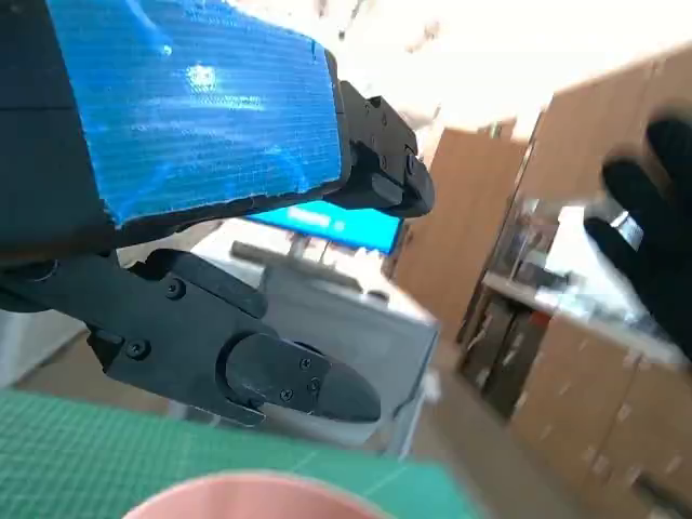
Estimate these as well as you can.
1. Has point (x=550, y=303) got more than 1 m of space between it and the camera? Answer yes or no.
Yes
2. What distance is point (x=440, y=413) from the camera at? Give it in m.
About 2.60 m
3. Of the two, point (x=474, y=170) and point (x=58, y=324), which one is farther back?
Point (x=474, y=170)
4. which one is more distant point (x=433, y=111) or point (x=600, y=17)
Point (x=433, y=111)
5. How far is point (x=522, y=188) from me, looking through this camera? Give it in m.
About 3.57 m
6. How far from point (x=433, y=111) is point (x=550, y=303)? Give it in m.
About 2.51 m
7. Estimate how far point (x=600, y=17) lies from point (x=522, y=188) in the physical scene. Give it in m.
About 1.30 m
8. Any idea how far point (x=474, y=170) is from point (x=440, y=413)? Give it in m.
About 2.25 m
